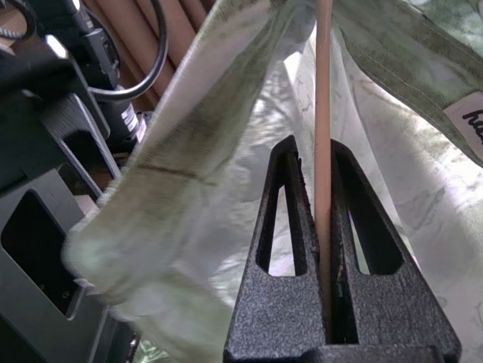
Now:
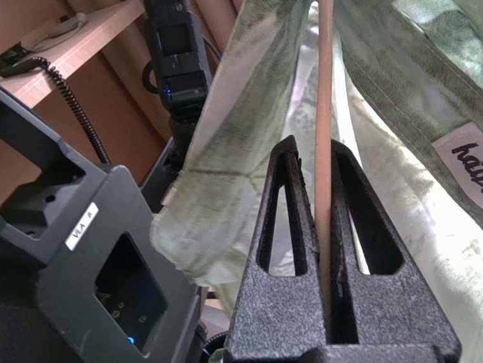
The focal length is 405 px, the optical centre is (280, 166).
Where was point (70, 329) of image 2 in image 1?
out of view
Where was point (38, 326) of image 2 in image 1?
out of view
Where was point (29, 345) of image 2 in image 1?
out of view
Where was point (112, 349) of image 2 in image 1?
[29, 305]
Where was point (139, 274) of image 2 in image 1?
[53, 238]
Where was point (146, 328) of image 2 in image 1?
[68, 294]
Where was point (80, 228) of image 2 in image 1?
out of view
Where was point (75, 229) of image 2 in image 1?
out of view
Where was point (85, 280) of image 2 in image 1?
out of view
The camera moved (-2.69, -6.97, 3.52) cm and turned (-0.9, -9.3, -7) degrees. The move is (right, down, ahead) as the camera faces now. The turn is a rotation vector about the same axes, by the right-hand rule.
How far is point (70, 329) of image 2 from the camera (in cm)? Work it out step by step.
Same point in image 1: out of view, so can't triangulate
Depth by eye ≈ 30.1 cm
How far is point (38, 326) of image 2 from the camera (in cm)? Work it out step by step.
Same point in image 1: out of view, so can't triangulate
Depth by eye ≈ 28.8 cm
